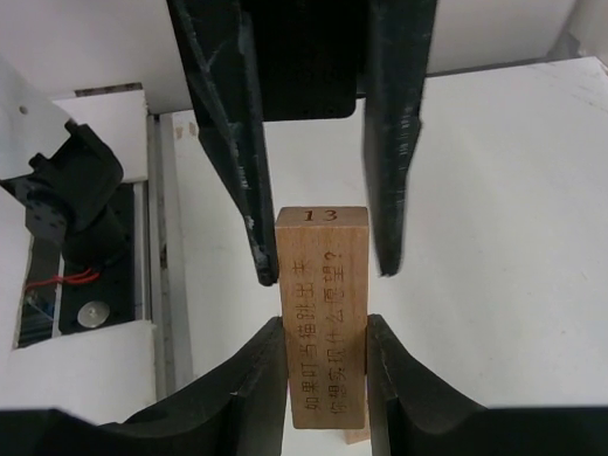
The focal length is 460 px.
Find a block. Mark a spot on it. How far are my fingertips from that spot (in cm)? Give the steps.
Where the fingertips would meet: pixel (328, 327), depth ≈ 14.9 cm
Block: pixel (323, 241), depth ≈ 12.3 cm
Ahead = object depth - fingertip depth = 12.3 - 14.9 = -2.6 cm
Right of the fingertips ≈ -0.1 cm
Down from the fingertips ≈ -2.6 cm
Straight-line distance = √(ahead² + right² + down²) = √((-2.6)² + (-0.1)² + (-2.6)²) = 3.7 cm
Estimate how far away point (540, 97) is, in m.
0.69
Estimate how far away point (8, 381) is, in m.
0.42
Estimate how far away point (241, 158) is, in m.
0.12
